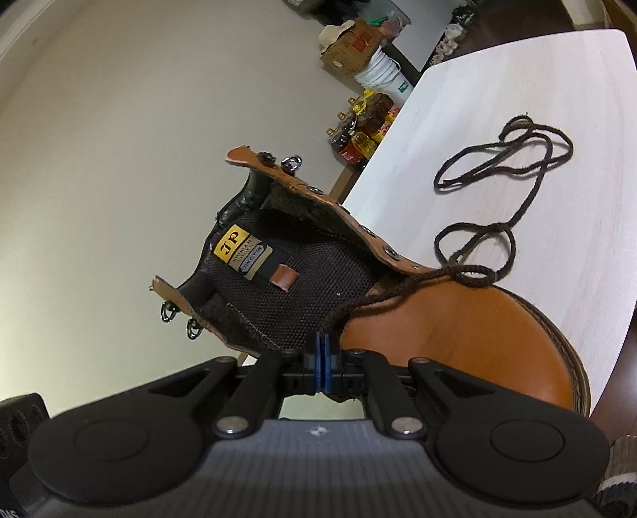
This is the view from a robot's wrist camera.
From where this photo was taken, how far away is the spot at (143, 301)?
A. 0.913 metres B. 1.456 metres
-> B. 1.456 metres
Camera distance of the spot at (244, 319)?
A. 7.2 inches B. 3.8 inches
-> A. 7.2 inches
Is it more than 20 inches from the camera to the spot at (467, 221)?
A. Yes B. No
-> B. No
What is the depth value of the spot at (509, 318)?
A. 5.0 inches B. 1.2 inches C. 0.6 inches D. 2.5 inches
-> A. 5.0 inches
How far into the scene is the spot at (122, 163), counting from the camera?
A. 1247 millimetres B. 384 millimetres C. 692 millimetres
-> A. 1247 millimetres
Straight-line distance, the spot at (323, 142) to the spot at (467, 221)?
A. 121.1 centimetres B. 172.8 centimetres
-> B. 172.8 centimetres
